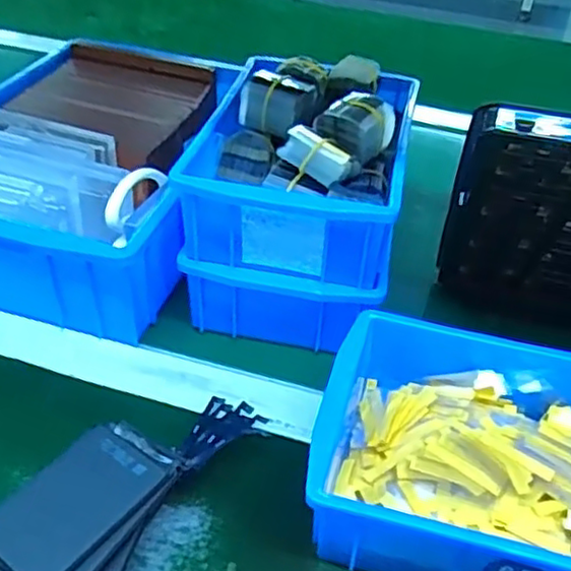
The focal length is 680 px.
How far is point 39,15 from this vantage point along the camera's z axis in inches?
37.81

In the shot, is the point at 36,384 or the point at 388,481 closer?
the point at 388,481

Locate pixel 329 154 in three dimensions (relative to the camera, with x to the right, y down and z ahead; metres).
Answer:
(0.026, -0.078, 0.407)

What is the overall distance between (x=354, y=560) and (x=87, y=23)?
794mm

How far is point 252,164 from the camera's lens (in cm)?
44.5

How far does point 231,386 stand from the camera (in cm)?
42.8

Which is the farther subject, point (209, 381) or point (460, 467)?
point (209, 381)

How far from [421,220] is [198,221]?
0.627ft

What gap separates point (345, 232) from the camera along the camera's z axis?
0.390m

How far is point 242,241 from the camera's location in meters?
0.411

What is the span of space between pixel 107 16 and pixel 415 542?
816mm

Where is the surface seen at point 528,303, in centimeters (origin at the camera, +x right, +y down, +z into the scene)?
(18.3, 1.3, 50.8)

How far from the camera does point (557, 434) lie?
1.232 feet

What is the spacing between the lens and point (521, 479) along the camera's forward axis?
340 millimetres

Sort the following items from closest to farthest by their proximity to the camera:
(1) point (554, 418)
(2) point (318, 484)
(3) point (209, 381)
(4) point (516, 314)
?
(2) point (318, 484)
(1) point (554, 418)
(3) point (209, 381)
(4) point (516, 314)

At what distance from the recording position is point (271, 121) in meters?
0.459

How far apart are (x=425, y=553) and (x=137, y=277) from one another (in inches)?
9.11

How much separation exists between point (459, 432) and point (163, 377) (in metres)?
0.184

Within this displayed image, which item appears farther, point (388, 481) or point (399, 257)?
point (399, 257)

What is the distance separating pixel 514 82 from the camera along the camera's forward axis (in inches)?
35.48

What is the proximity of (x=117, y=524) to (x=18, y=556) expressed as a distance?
43mm

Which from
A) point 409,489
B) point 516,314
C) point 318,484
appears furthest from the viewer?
point 516,314

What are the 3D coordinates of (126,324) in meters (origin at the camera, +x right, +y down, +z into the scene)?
(-0.102, 0.025, 0.435)
